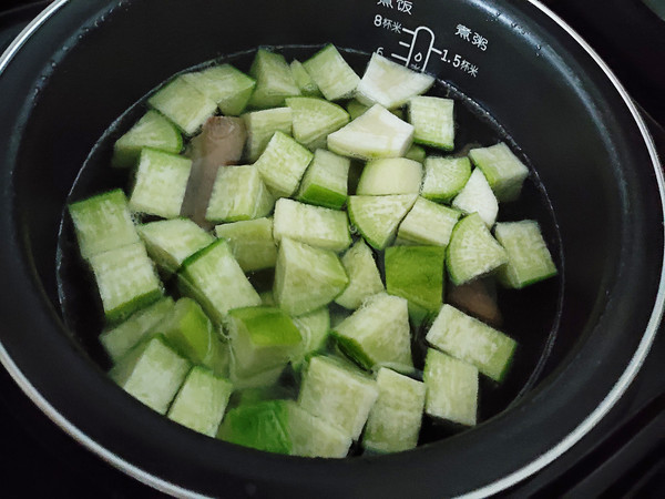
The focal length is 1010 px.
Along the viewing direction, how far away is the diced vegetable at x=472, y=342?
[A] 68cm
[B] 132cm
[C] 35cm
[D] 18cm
[C]

